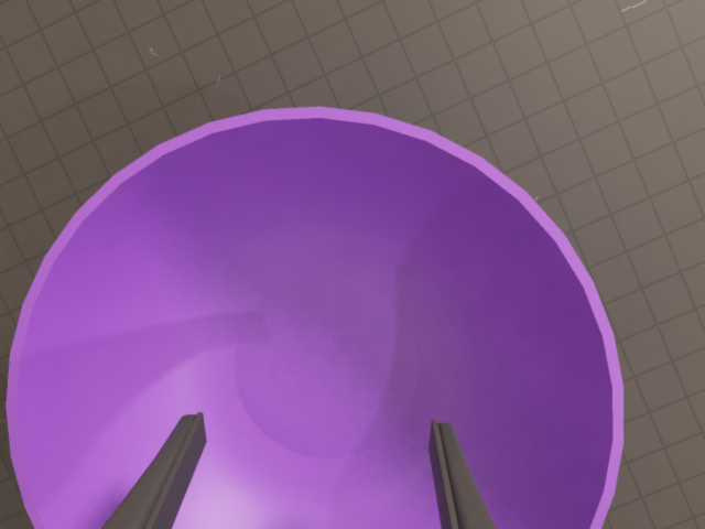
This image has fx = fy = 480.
From where the picture was taken, the bowl at <315, 335> is about 0.190m away.
From where the picture was taken, the point at <573, 235> is about 0.187m away.
From where the picture was taken, the point at <242, 105> is about 0.188m away.
From where the picture was taken, the point at <295, 308> is about 0.189m away.
From where the picture was taken, the point at <311, 453> is about 0.193m away.
From where the picture was taken, the point at <477, 269> is about 0.165m away.
Between the point at <242, 105> and the point at <295, 308>, the distance is 0.083m.
The estimated depth of the point at <572, 165> from the camera is 0.185m.
